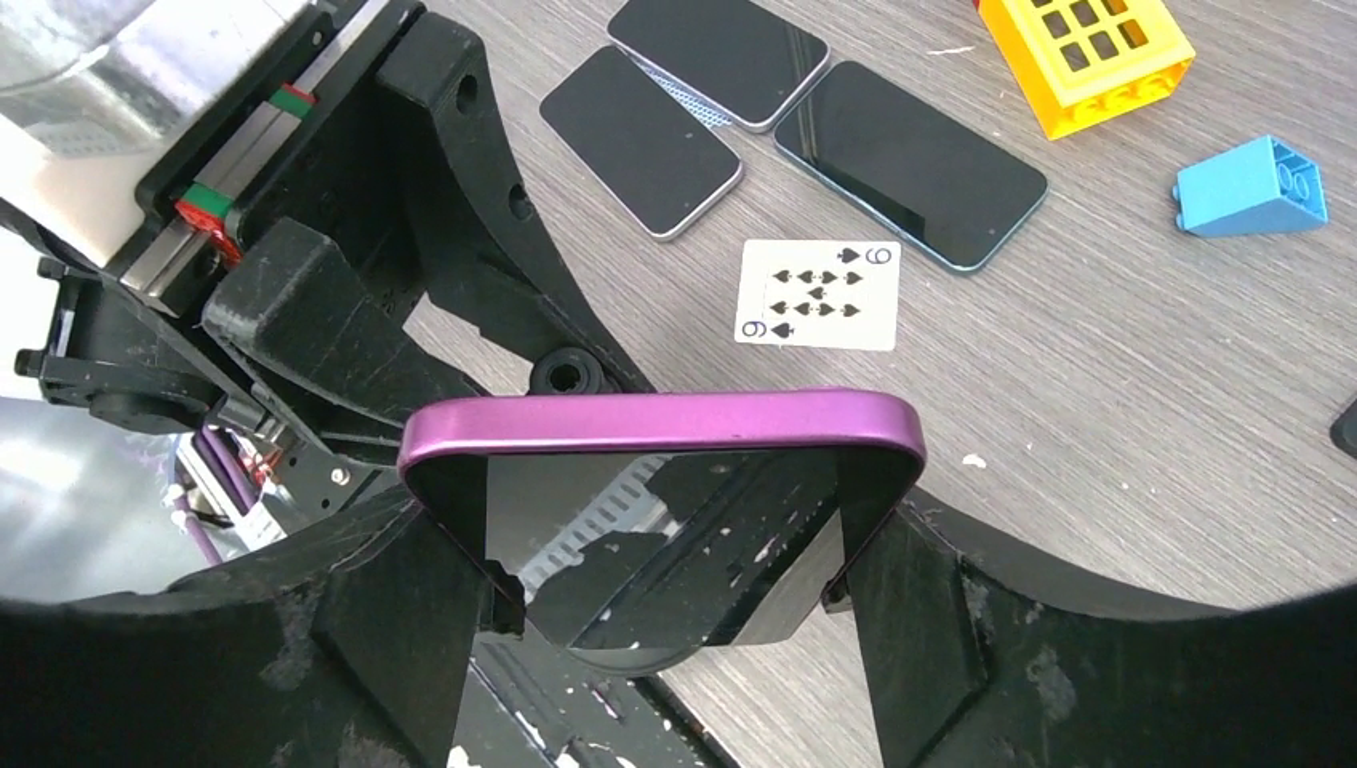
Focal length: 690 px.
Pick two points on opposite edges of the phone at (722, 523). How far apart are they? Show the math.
Actual span: about 7.3 cm
Edge pixels: (445, 529), (880, 520)
Span in the image = sqrt((880 - 445)^2 + (529 - 520)^2) = 435 px
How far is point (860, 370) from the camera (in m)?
0.372
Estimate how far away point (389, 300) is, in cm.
18.4
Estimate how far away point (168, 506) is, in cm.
46.6
